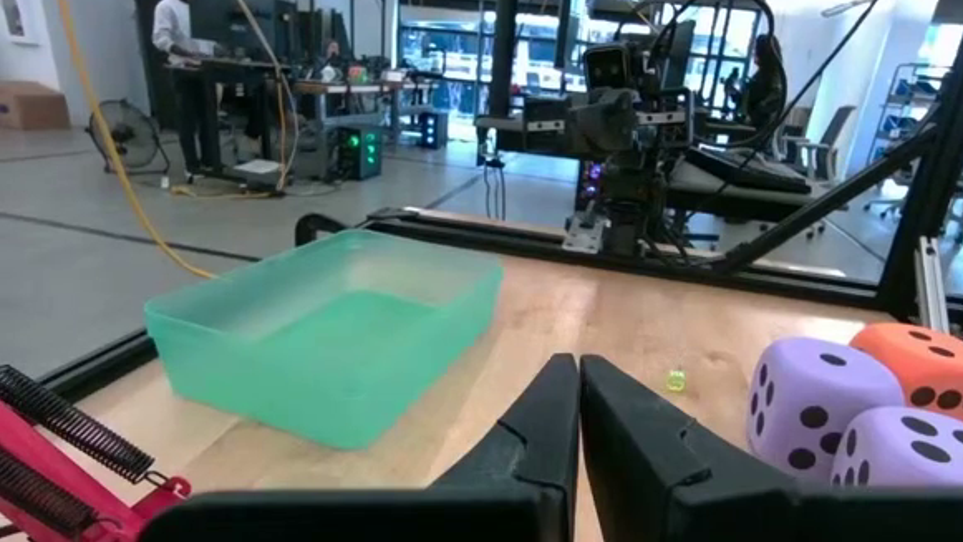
<question>How far past the fingertips, in the pointing direction, is the orange die @ 948,378?</question>
<answer>About 22.0 cm.</answer>
<question>the purple die @ 912,446 less than 40 cm from the end effector fingertips</question>
<answer>Yes.</answer>
<question>lateral delta fingertips to the orange die @ 948,378</question>
<answer>Right 27.4 cm.</answer>
<question>L/R offset to the teal bin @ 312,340 from the tips?</question>
<answer>Left 20.5 cm.</answer>
<question>Looking through the gripper camera, what's the vertical distance between the gripper's aim line and the orange die @ 948,378?</question>
<answer>Down 13.1 cm.</answer>
